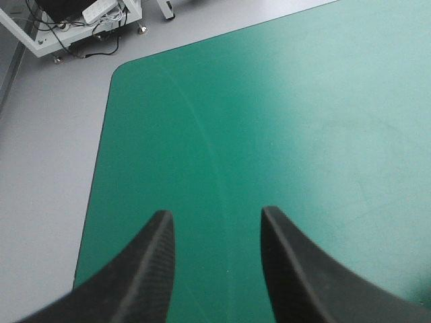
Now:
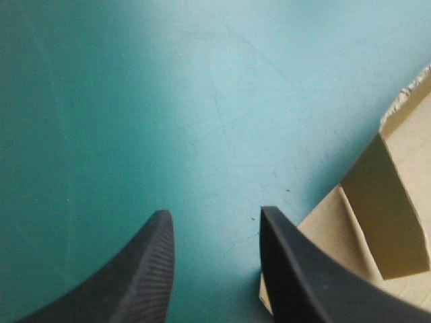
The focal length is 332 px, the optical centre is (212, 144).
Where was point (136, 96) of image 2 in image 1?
[283, 180]
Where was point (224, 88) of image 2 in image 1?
[370, 173]
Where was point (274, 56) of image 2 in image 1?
[423, 141]
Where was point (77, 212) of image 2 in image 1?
[236, 284]
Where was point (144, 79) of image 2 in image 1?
[290, 164]
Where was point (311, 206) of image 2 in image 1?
out of view
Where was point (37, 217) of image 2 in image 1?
[204, 283]
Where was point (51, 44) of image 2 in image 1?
[214, 136]
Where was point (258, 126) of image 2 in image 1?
[411, 213]
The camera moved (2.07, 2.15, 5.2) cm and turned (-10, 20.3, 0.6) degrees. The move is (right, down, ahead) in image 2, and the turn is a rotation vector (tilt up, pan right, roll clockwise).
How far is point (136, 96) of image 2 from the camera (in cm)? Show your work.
Match in image 1: (283, 180)
Lens distortion: small
Corrected for the turn = (283, 180) rotated by (10, -20.3, -0.6) degrees = (164, 121)
Parallax in x = 164 - 136 = 28 px
Pixels from centre = 164 - 212 = -48 px
Depth = (focal length · move right - pixels from centre · move ahead) / parallax = (332 · 2.07 - (-48) · 5.2) / 28 = (687.24 - (-249.6)) / 28 = 936.84 / 28 = 33.5 cm
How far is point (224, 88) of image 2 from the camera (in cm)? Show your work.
Match in image 1: (370, 173)
Lens distortion: small
Corrected for the turn = (370, 173) rotated by (10, -20.3, -0.6) degrees = (242, 113)
Parallax in y = 113 - 88 = 25 px
Pixels from centre = 113 - 144 = -31 px
Depth = (focal length · move down - pixels from centre · move ahead) / parallax = (332 · 2.15 - (-31) · 5.2) / 25 = (713.8 - (-161.2)) / 25 = 875 / 25 = 35.0 cm
